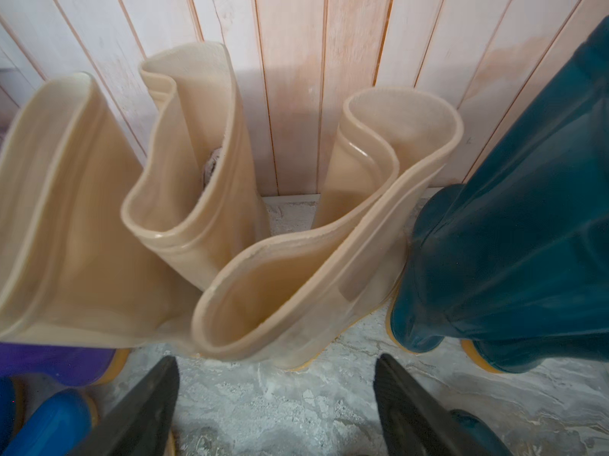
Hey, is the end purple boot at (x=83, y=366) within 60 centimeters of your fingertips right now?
yes

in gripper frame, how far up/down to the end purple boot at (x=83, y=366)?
down by 16.4 centimeters

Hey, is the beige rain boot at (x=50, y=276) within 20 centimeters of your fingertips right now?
yes

